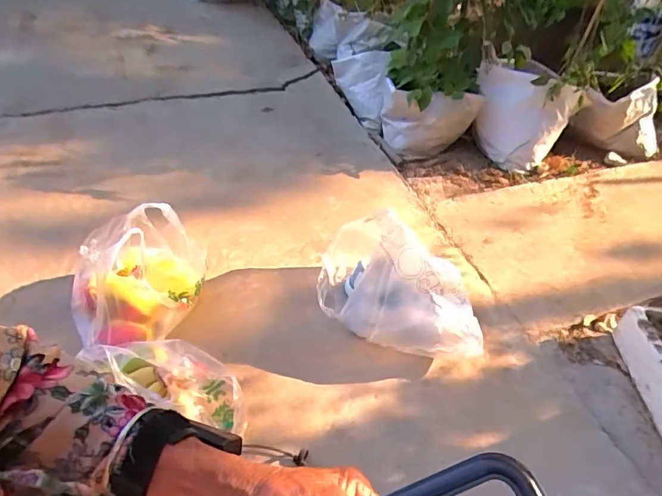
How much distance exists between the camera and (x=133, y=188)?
144.4cm

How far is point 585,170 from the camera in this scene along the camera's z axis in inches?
67.27

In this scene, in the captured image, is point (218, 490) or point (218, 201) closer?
point (218, 490)

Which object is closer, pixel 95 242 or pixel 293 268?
pixel 95 242

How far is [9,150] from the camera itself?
156.9cm

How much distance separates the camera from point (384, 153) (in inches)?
70.04

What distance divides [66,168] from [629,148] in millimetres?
2083

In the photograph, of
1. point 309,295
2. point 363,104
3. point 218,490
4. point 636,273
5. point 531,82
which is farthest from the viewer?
point 363,104

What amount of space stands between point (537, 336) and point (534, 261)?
0.265 m

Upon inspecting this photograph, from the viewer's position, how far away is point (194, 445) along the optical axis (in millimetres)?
328

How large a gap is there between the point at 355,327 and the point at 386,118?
1.068 meters

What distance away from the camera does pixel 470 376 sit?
1.026 m

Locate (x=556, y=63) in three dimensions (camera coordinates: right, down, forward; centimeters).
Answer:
(92.4, -75.8, 189.7)

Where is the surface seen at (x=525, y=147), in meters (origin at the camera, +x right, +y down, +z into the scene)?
(0.690, -0.358, 1.644)

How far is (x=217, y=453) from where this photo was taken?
0.326 meters

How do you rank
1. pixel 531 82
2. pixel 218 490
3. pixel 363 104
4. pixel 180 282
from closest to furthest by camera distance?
pixel 218 490 → pixel 180 282 → pixel 531 82 → pixel 363 104

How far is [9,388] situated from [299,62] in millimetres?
2648

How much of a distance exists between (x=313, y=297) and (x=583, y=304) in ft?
2.327

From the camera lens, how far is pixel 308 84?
2224mm

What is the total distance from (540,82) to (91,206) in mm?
1484

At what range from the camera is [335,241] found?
3.948ft

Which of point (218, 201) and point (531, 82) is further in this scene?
point (531, 82)

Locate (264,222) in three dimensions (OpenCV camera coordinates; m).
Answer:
(-0.194, -0.075, 1.343)
